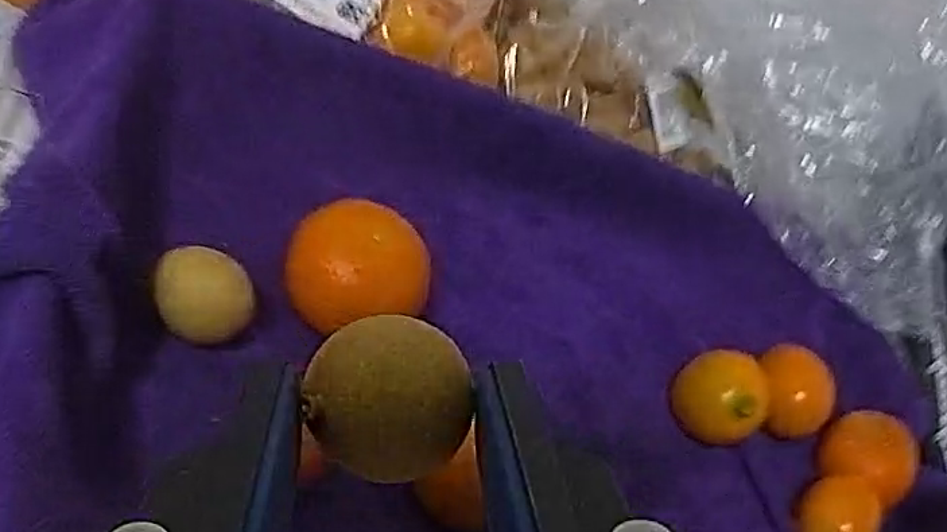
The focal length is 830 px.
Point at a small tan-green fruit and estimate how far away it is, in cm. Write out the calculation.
Pixel: (387, 391)
Opposite edges: (348, 468), (429, 325)
Size in pixels = sqrt((429 - 348)**2 + (468 - 325)**2) = 164 px
True size ~ 2.4 cm
Depth = focal length * true size / size in pixels = 830 * 2.4 / 164 = 12.1 cm
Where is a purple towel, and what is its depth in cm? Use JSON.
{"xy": [193, 111], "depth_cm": 25.3}
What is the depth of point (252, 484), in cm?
8.9
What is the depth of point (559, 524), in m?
0.08
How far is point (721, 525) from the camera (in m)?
0.23
